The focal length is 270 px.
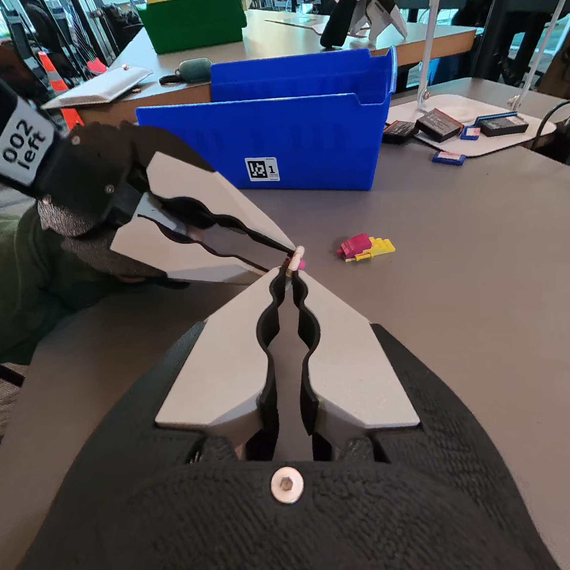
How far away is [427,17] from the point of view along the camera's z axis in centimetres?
202.3

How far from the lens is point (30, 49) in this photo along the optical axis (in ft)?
10.46

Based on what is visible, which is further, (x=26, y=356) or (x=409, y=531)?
(x=26, y=356)

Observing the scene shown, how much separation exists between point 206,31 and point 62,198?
0.95 metres

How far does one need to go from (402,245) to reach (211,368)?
0.24m

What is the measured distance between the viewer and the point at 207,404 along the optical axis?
0.223ft

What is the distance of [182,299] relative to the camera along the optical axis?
0.823 ft

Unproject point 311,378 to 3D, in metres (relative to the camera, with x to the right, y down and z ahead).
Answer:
(0.007, 0.026, 0.074)

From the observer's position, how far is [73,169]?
0.17 m

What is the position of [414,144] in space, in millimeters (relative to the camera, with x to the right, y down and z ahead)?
(190, -204, 406)

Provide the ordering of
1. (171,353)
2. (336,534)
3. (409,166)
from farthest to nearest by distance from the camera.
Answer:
1. (409,166)
2. (171,353)
3. (336,534)

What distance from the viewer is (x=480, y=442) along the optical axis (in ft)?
0.19

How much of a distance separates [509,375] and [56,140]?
0.32m

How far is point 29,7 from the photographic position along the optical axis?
329.2cm

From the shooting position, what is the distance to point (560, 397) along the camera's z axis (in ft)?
0.51

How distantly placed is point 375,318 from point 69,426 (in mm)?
228

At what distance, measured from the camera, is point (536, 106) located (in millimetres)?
442

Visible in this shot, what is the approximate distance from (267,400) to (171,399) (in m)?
0.03

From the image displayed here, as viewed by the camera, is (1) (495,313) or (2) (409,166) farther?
(2) (409,166)

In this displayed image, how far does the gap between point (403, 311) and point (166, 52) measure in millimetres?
1060

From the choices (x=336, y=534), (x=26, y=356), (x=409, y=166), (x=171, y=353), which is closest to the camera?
(x=336, y=534)

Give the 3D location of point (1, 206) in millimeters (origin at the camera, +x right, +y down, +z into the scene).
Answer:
(-2126, -581, 2120)
